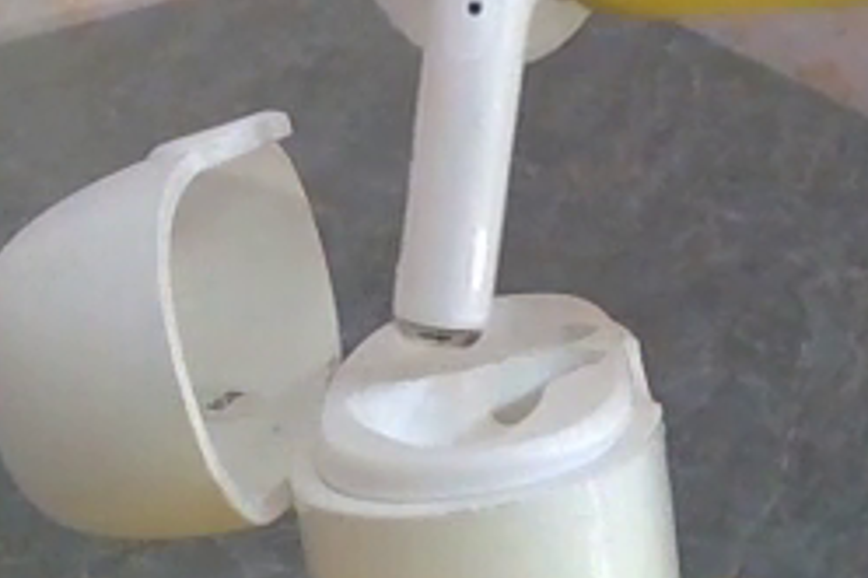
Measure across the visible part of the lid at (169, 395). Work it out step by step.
Real size ≈ 2.0 cm
Opposite edges: (111, 175), (206, 530)
Size in pixels = sqrt((206 - 111)^2 + (530 - 175)^2) = 367 px
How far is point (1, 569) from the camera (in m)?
0.430
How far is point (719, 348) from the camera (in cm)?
58.8
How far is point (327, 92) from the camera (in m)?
0.729
